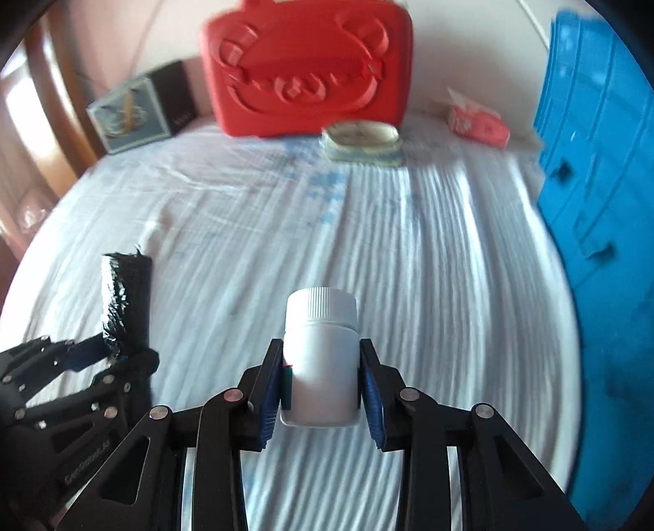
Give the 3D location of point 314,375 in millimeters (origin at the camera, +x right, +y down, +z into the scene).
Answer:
(-5, 40, 88)

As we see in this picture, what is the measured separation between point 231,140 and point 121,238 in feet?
0.801

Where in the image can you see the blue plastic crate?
[595, 204]

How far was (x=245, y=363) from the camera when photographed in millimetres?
174

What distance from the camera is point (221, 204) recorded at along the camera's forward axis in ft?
0.917

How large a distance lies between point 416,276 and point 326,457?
162mm

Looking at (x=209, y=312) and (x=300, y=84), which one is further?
(x=300, y=84)

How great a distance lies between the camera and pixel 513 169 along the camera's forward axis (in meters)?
0.323

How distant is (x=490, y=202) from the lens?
10.63 inches

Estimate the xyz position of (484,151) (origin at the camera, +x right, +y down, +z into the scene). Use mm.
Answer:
(276, -205, 352)

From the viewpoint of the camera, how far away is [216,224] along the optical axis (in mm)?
260

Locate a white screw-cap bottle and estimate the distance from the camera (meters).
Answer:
(320, 328), 0.099 meters

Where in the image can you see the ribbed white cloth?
[409, 246]

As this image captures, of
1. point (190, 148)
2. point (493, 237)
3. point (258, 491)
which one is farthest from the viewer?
point (190, 148)

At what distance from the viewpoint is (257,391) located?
75 millimetres

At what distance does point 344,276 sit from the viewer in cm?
21.5

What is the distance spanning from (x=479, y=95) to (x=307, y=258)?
0.510m

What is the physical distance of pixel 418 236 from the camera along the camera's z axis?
23.7cm

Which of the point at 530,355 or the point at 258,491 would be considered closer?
the point at 258,491

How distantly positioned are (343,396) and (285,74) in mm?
353
